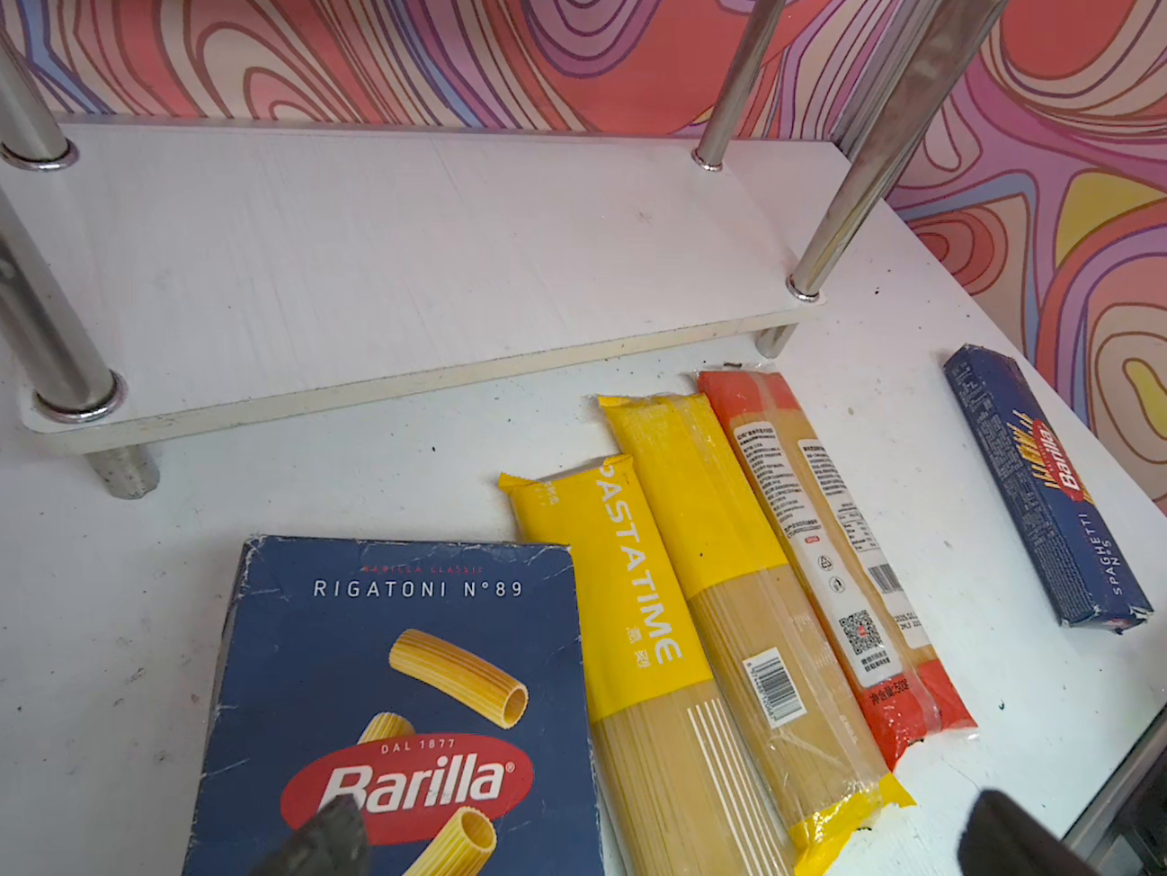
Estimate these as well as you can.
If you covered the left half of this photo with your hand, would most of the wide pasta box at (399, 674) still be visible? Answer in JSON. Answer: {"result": "no"}
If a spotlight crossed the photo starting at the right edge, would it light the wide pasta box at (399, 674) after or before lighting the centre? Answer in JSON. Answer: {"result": "after"}
